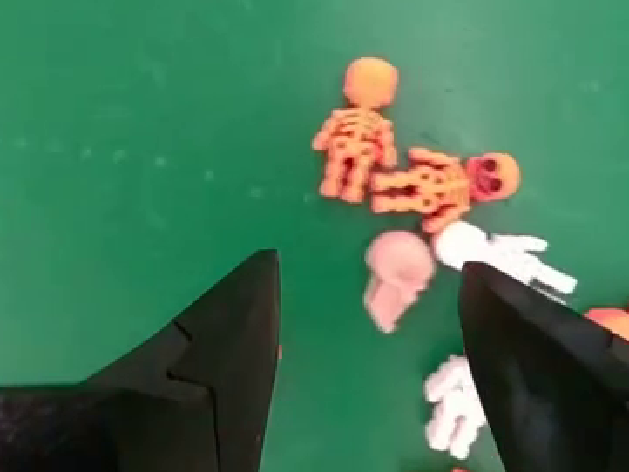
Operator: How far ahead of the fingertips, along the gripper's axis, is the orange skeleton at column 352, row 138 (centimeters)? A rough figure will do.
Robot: 4
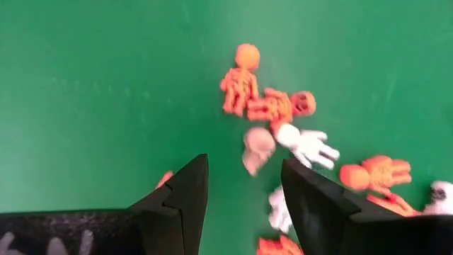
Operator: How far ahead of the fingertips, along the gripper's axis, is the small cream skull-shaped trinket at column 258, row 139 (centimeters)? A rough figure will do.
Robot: 2
